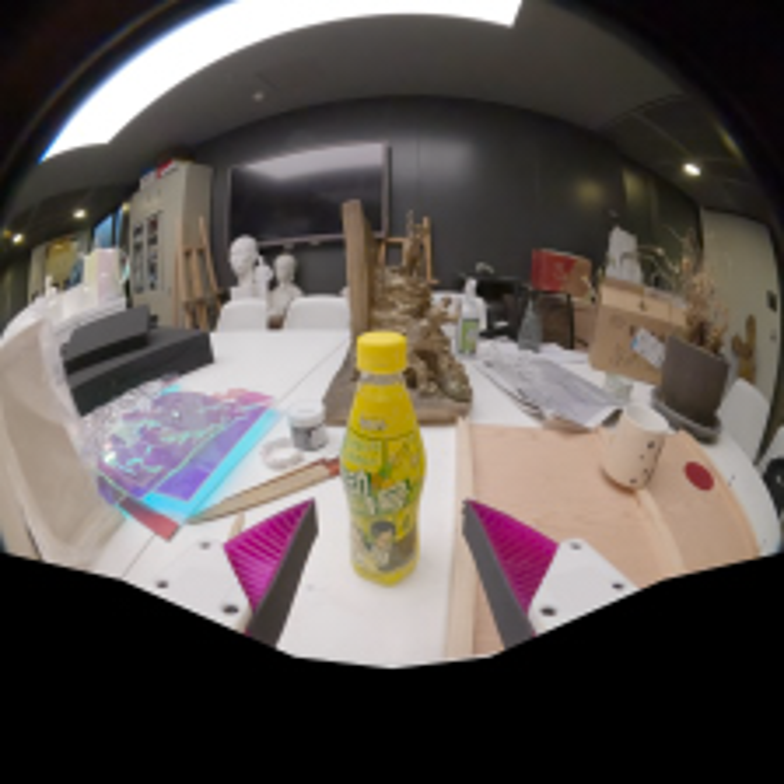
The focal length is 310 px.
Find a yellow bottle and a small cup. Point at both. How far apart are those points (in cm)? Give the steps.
Yellow bottle: pixel (383, 456), depth ~ 19.3 cm
Small cup: pixel (631, 449), depth ~ 31.0 cm
Offset across the image ~ 32.9 cm
Depth offset = 31.0 - 19.3 = 11.7 cm
Total distance = sqrt(offset across the image**2 + depth offset**2) = sqrt(32.9**2 + 11.7**2) = 34.9 cm
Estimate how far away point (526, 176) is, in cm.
191.4
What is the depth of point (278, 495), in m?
0.35
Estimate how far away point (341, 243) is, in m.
2.35
